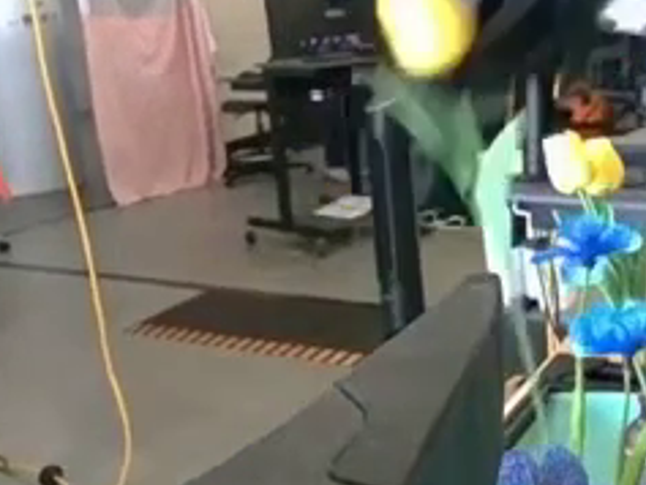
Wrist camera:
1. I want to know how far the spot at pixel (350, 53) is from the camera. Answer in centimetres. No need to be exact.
Its depth is about 453 cm.
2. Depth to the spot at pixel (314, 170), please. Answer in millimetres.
I'd estimate 5368 mm.
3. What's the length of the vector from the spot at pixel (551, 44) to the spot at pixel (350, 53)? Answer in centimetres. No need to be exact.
About 423 cm apart.
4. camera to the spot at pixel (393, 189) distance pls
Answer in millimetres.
Close to 2735 mm.
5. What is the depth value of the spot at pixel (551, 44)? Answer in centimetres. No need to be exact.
The camera is 39 cm from the spot at pixel (551, 44).
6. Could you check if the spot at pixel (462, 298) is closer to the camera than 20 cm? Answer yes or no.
Yes
